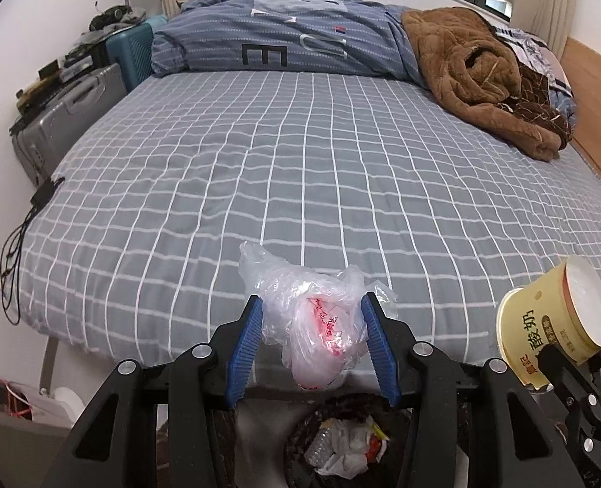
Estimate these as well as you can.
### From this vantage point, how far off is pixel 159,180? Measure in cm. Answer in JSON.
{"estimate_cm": 37.4}

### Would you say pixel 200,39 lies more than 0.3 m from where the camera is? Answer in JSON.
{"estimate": true}

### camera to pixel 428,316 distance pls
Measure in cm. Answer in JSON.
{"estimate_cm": 25.7}

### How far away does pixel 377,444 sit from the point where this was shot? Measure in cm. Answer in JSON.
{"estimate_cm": 49.2}

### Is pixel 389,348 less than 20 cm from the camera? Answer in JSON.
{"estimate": true}

